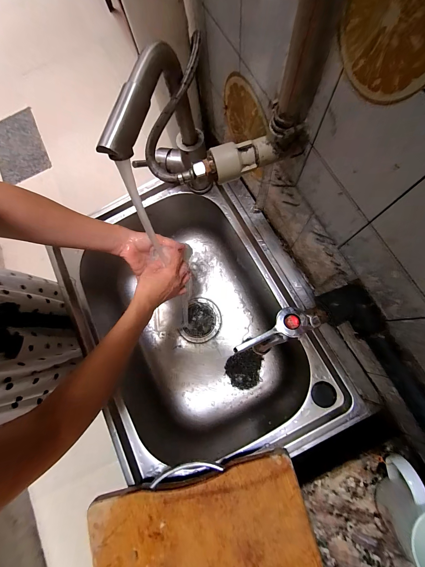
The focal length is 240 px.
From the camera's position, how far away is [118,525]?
32.4 centimetres

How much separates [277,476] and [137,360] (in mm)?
368

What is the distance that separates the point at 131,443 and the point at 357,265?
1.360 feet

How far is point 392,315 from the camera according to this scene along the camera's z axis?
23.8 cm

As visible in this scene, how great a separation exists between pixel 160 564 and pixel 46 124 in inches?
99.71

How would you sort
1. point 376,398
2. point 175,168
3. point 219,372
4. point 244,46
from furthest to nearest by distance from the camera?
point 219,372 > point 175,168 > point 376,398 > point 244,46

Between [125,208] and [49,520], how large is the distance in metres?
1.386

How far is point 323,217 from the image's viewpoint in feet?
0.879

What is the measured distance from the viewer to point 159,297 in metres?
0.414

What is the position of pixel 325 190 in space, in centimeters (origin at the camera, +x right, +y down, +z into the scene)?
(11.4, -9.4, 24.1)

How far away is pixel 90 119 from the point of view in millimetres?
1816

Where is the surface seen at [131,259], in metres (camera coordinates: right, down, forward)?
(-0.155, -0.045, 0.454)

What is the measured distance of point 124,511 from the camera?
1.072 ft

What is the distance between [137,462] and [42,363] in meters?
0.247

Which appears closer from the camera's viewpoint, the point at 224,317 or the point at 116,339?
the point at 116,339

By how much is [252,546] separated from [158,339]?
0.385 metres

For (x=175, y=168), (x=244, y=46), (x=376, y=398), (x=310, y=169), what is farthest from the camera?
(x=175, y=168)

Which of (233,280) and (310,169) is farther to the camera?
(233,280)

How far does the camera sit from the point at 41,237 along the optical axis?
36.1 centimetres

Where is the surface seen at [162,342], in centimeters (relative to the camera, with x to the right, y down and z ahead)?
(-12.2, 14.3, 57.9)

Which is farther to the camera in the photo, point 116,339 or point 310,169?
point 116,339

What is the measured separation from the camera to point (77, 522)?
105.1cm

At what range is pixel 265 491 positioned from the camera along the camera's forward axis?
318 millimetres
